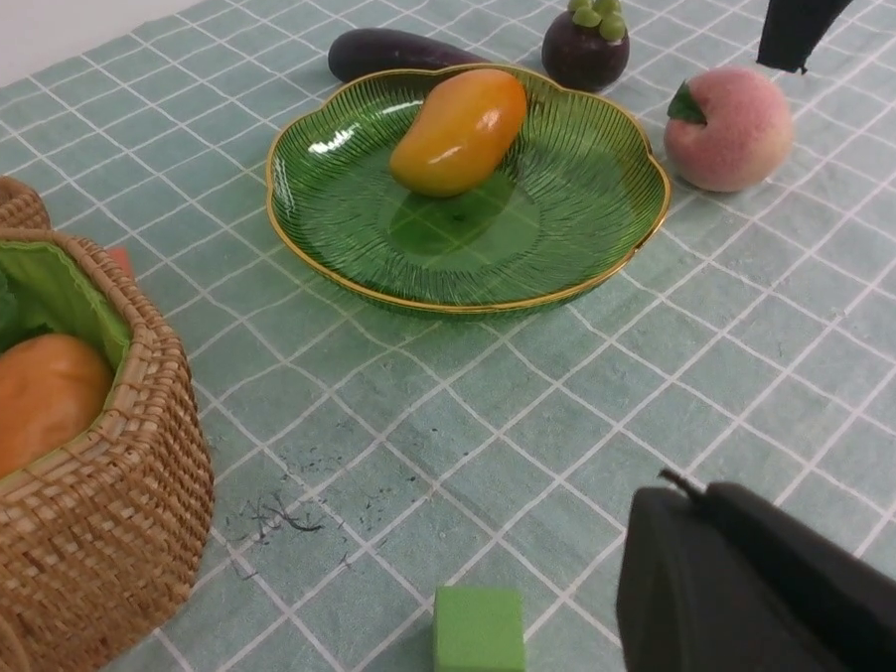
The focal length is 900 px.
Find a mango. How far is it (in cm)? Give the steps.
Location: (460, 137)
Edge pixels: (424, 194), (499, 70)
Size in the image = √((499 - 424)² + (194 - 70)²) = 145 px
Real size ≈ 9.4 cm
Depth = focal length × real size / size in the image = 900 × 9.4 / 145 = 58.3 cm
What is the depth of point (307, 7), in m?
0.753
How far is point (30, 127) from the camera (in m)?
0.635
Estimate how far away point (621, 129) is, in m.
0.552
